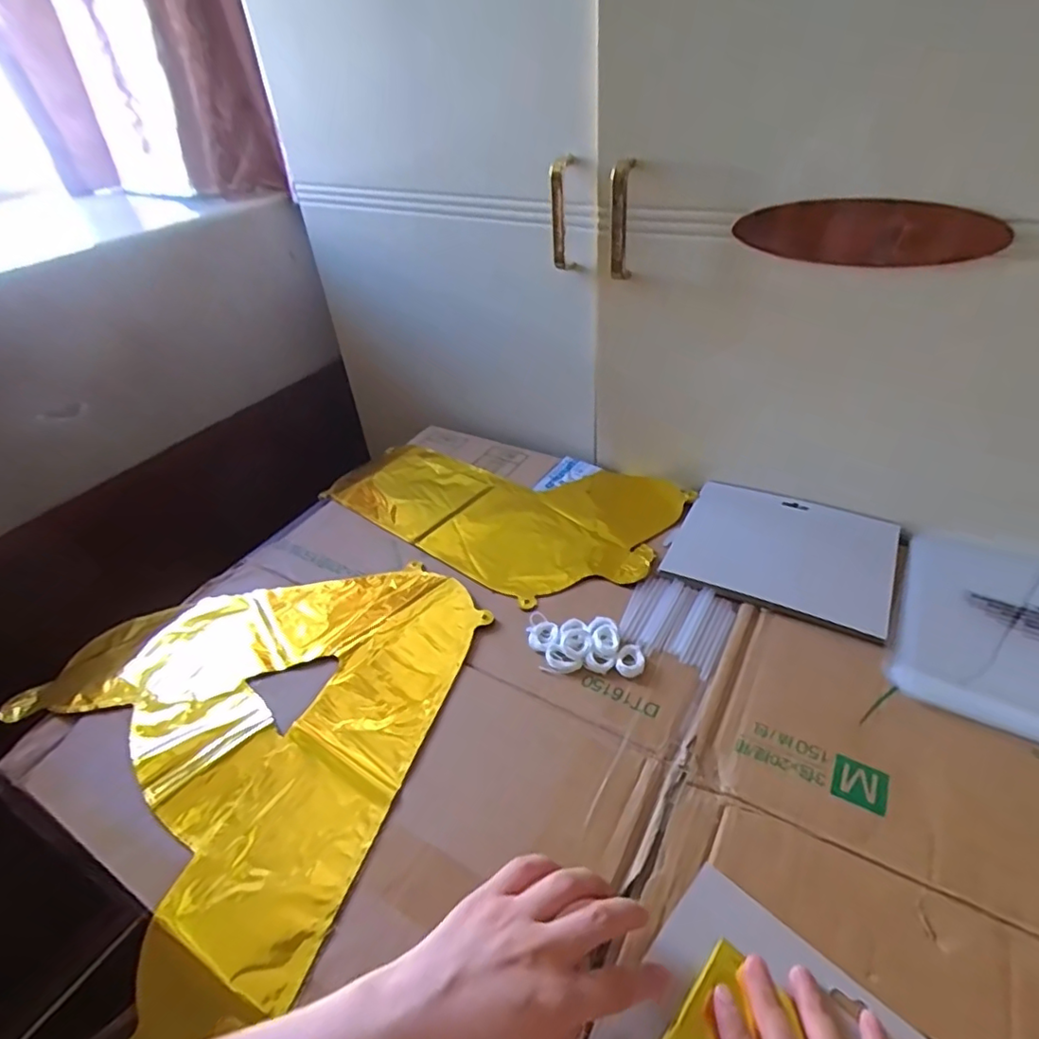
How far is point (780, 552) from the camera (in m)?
0.566
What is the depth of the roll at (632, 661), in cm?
48.5
